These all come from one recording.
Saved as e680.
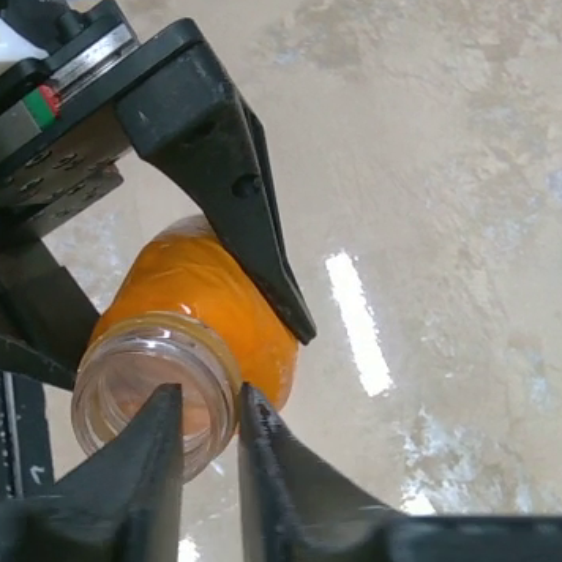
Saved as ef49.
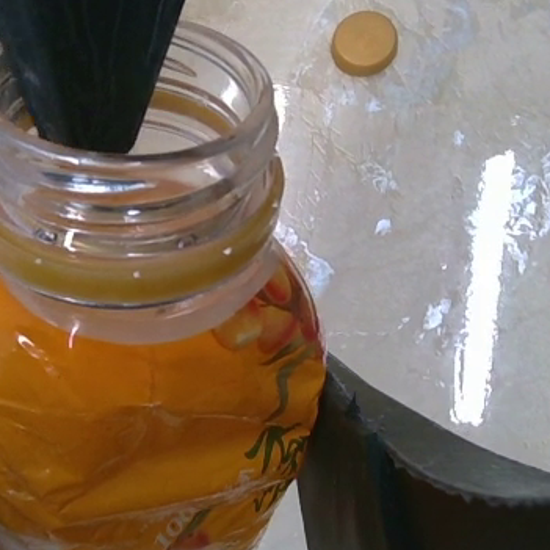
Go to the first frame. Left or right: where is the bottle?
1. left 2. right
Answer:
1
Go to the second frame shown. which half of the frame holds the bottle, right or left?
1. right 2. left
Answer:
2
